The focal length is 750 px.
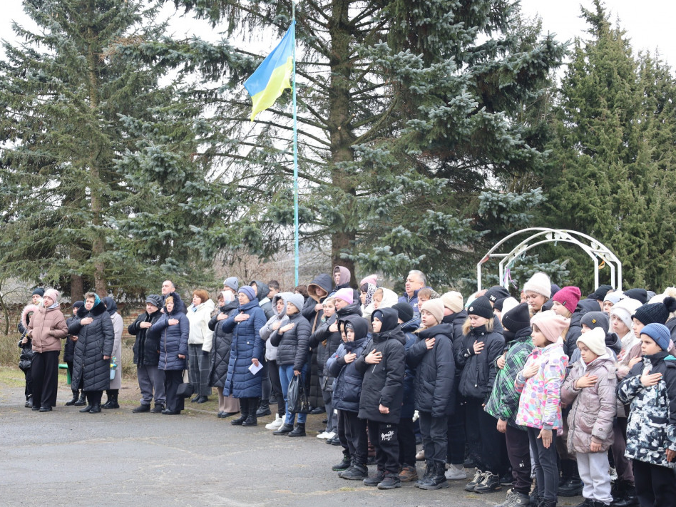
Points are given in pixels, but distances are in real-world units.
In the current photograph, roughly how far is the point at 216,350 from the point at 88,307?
2.79 m

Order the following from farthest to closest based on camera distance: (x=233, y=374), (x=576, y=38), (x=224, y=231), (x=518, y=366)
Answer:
(x=576, y=38), (x=224, y=231), (x=233, y=374), (x=518, y=366)

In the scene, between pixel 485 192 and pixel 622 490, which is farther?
pixel 485 192

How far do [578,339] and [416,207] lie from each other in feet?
37.9

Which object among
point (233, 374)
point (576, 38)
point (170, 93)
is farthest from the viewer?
point (170, 93)

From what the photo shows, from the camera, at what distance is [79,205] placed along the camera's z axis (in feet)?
93.5

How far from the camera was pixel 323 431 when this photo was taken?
438 inches

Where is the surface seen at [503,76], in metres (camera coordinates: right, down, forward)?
(3.68, -3.94, 16.80)

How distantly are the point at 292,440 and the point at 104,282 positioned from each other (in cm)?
1906

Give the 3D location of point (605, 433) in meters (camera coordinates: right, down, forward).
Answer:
(2.13, 1.43, 5.94)

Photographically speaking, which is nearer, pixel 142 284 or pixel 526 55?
pixel 526 55

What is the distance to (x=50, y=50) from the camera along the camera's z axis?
30053 mm

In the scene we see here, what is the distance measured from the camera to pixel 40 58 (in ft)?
98.5

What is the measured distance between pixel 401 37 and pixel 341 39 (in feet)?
7.50

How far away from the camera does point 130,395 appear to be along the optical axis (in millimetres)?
15586

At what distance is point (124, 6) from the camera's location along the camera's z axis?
28.5 meters

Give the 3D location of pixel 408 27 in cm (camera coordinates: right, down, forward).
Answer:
(155, -494, 1653)

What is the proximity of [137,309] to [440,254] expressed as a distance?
16.2 metres

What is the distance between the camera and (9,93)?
1104 inches

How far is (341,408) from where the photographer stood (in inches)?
307

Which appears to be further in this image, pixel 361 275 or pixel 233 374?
pixel 361 275

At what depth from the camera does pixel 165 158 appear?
16.7m

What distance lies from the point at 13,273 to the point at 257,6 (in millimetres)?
15478
